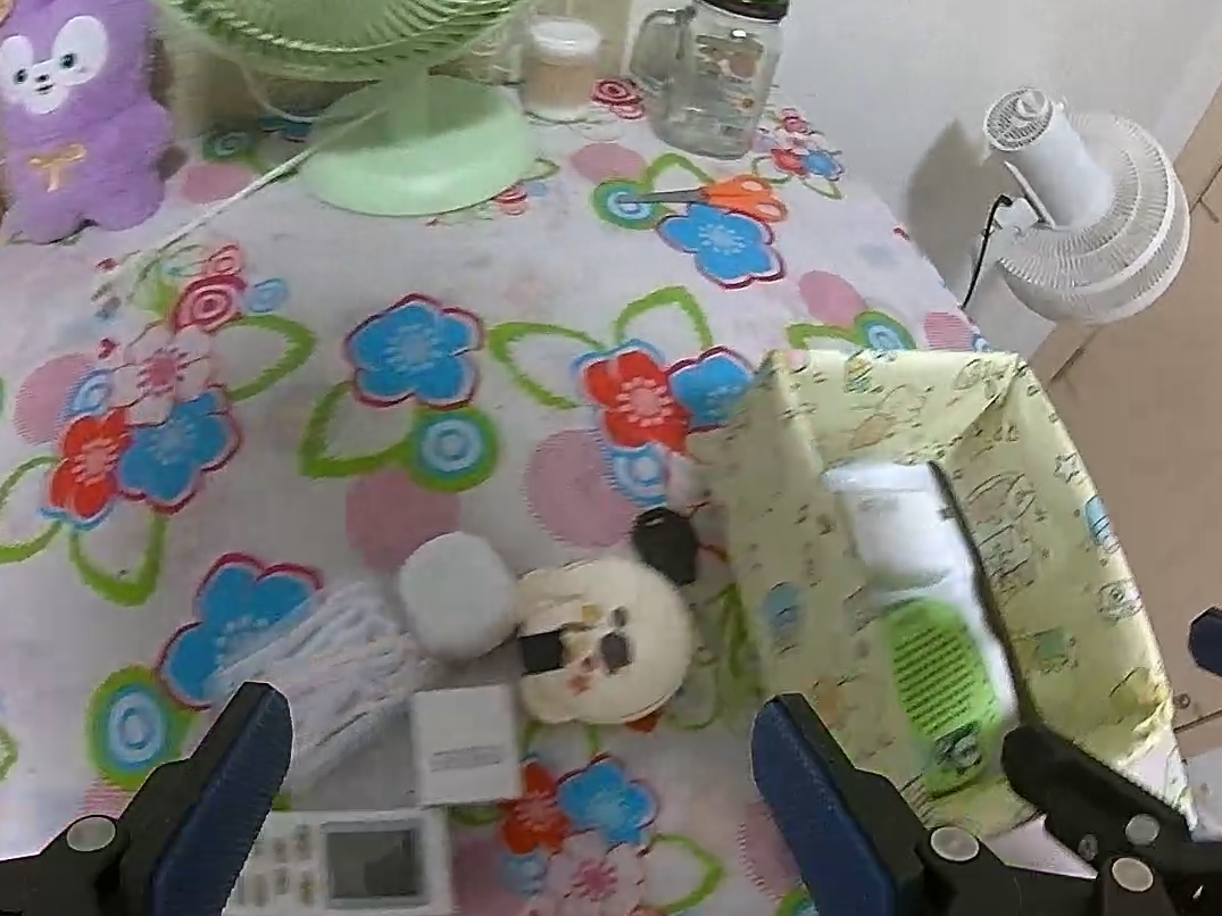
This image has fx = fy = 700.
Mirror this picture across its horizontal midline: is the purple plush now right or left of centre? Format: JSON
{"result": "left"}
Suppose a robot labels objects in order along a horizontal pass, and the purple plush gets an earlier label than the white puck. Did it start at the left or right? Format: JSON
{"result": "left"}
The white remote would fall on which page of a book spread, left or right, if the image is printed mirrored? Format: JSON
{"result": "right"}
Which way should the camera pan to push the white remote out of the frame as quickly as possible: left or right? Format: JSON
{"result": "right"}
